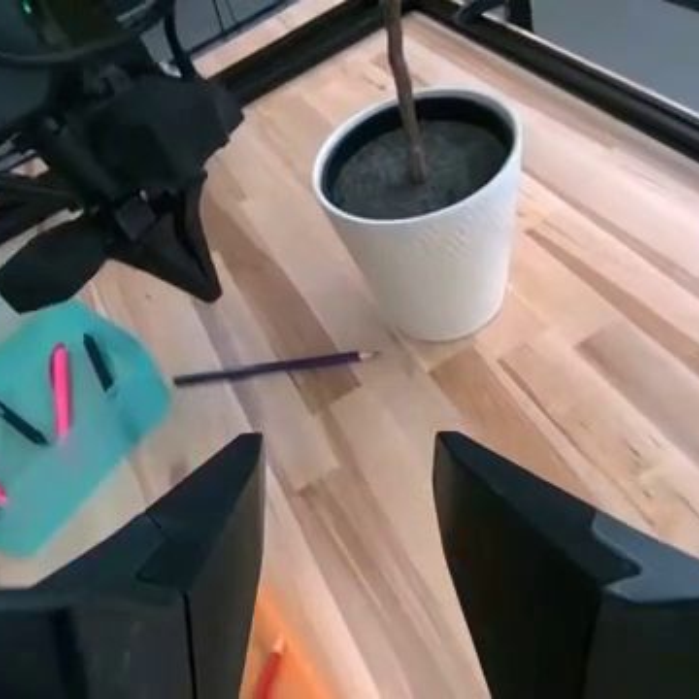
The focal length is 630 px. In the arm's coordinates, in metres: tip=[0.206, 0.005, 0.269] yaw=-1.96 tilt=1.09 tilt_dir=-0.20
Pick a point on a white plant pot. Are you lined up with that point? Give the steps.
White plant pot: pixel (426, 195)
Going straight down, the gripper lands: below the image
Offset right in the image: about 0.017 m
Offset up in the image: about 0.277 m
Image right, in the arm's axes = (cos(yaw), sin(yaw)) = (cos(-1.96), sin(-1.96)) = (-0.379, -0.925)
Image up, in the arm's axes = (-sin(yaw), cos(yaw)) = (0.925, -0.379)
Move = offset right * image right + offset up * image up = 0.017 * (-0.379, -0.925) + 0.277 * (0.925, -0.379) = (0.250, -0.121) m
New position = tip + move = (0.206, 0.005) + (0.250, -0.121) = (0.456, -0.116) m
Length of the move = sqrt(0.250^2 + (-0.121)^2) = 0.278 m
Lined up (within 0.02 m)? 0.278 >= 0.02, so no
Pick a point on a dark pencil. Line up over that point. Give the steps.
Dark pencil: pixel (276, 366)
Going straight down, the gripper lands: below the image
Offset right in the image: about -0.128 m
Offset up in the image: about 0.260 m
Image right, in the arm's axes = (cos(yaw), sin(yaw)) = (cos(-1.96), sin(-1.96)) = (-0.379, -0.925)
Image up, in the arm's axes = (-sin(yaw), cos(yaw)) = (0.925, -0.379)
Move = offset right * image right + offset up * image up = -0.128 * (-0.379, -0.925) + 0.260 * (0.925, -0.379) = (0.289, 0.020) m
New position = tip + move = (0.206, 0.005) + (0.289, 0.020) = (0.495, 0.025) m
Length of the move = sqrt(0.289^2 + 0.020^2) = 0.290 m
Already lined up (within 0.02 m)? 0.290 >= 0.02, so no
